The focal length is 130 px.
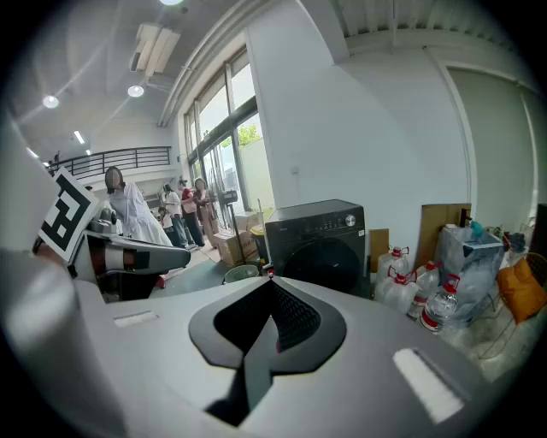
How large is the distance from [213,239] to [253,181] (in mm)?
1435

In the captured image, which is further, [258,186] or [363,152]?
[258,186]

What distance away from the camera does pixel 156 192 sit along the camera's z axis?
4.020 meters

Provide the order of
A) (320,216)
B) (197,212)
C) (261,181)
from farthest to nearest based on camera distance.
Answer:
(197,212) → (261,181) → (320,216)

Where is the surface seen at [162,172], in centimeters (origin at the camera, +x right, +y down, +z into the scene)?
(-413.7, -160.2, 383.3)

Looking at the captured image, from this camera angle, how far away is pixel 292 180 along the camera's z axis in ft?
5.080

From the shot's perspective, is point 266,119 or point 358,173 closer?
point 358,173

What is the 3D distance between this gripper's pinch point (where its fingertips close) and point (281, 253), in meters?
0.667

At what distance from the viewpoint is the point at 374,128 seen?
0.893m

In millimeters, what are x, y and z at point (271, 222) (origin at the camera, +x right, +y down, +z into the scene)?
(-12, 43, 725)

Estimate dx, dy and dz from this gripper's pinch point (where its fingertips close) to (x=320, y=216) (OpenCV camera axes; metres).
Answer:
(0.256, -0.049, 0.563)

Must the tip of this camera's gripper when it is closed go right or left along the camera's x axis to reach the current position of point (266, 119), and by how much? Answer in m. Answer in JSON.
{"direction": "left", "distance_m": 0.092}

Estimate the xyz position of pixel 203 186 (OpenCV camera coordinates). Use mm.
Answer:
(-1419, -594, 2419)

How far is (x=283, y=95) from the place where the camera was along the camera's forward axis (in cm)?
129.4

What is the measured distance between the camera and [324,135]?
1194 millimetres

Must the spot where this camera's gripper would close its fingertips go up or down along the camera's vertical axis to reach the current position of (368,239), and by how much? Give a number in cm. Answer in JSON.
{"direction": "down", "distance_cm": 19.0}

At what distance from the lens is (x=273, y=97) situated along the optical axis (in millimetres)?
1372

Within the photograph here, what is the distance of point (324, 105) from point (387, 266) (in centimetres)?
164.0

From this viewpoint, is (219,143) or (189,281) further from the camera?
(219,143)

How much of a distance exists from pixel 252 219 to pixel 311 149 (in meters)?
1.327

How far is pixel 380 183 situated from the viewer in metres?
0.999

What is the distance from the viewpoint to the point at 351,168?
113.0 cm

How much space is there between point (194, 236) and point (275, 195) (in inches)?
89.71

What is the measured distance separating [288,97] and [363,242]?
5.796 ft

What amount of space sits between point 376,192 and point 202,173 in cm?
386.2

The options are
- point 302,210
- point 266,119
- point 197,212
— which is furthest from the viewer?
point 197,212

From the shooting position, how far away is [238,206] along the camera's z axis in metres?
2.742
